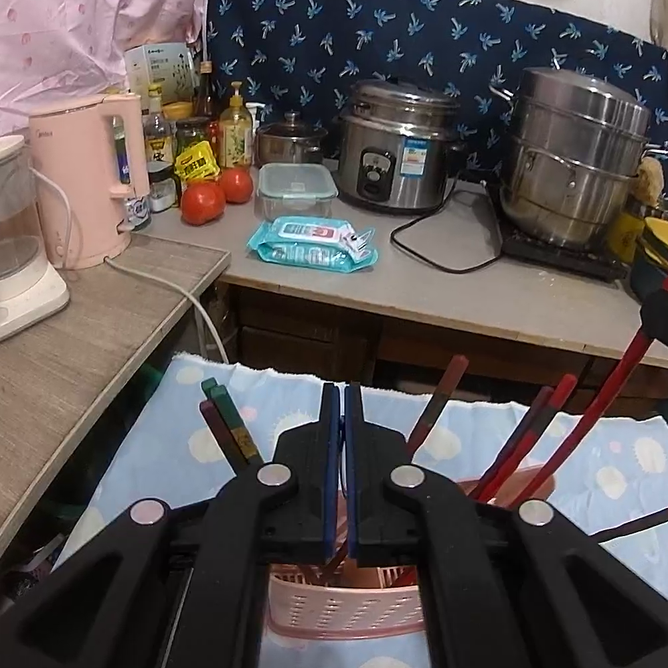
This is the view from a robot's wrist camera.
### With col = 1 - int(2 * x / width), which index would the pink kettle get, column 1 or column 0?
column 1

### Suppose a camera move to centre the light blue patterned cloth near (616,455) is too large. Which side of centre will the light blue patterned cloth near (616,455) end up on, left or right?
left

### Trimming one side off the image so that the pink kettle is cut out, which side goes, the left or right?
left

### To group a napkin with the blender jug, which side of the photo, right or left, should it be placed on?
left

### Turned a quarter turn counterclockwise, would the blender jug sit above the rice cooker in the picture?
no

